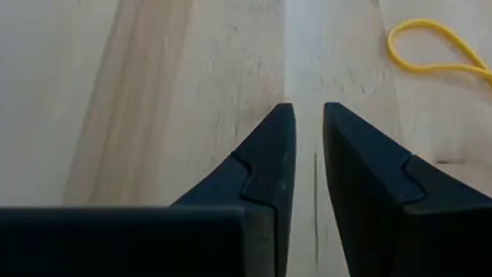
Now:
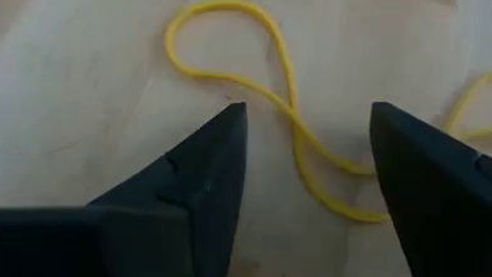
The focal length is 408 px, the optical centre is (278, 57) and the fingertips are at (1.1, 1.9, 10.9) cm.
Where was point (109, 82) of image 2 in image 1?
[371, 86]
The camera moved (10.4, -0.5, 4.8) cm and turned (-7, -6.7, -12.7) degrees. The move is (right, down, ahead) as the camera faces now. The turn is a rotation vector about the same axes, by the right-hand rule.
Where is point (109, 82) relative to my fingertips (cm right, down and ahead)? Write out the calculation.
Match in image 1: (371, 86)
Lens distortion: small
Corrected for the turn = (371, 86) rotated by (7, 6.7, 12.7) degrees = (418, 62)
Disparity in x = 418 - 109 = 309 px
Pixels from centre = 418 - 278 = 140 px
Depth = (focal length · move right - pixels from centre · move ahead) / disparity = (408 · 10.4 - 140 · 4.8) / 309 = (4243.2 - 672) / 309 = 3571.2 / 309 = 11.6 cm
Right of the camera = (x - centre x) · depth / focal length = (109 - 278) · 11.6 / 408 = -4.8 cm
Down from the camera = (y - centre y) · depth / focal length = (82 - 57) · 11.6 / 408 = 0.7 cm
Offset = (right, down, depth) - fingertips = (-4.8, 0.7, 11.6) - (1.1, 1.9, 10.9) = (-5.9, -1.2, 0.7) cm
Would the fingertips close on that exact spot? no
